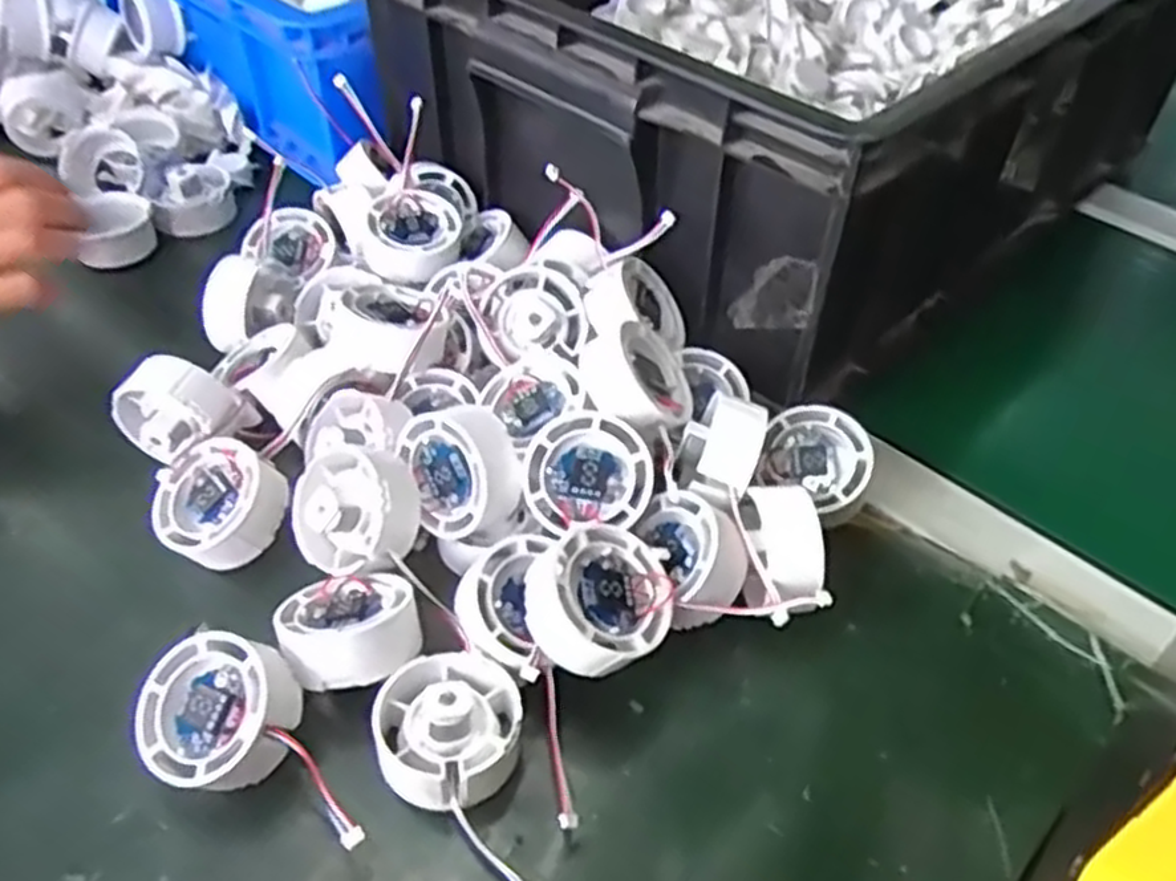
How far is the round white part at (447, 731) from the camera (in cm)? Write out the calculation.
Opposite edges: (444, 653), (444, 812)
True size ~ 6.0 cm
Size in pixels = 812 - 653 = 159 px
Focal length ~ 950 px
Depth = focal length * true size / size in pixels = 950 * 6.0 / 159 = 35.8 cm
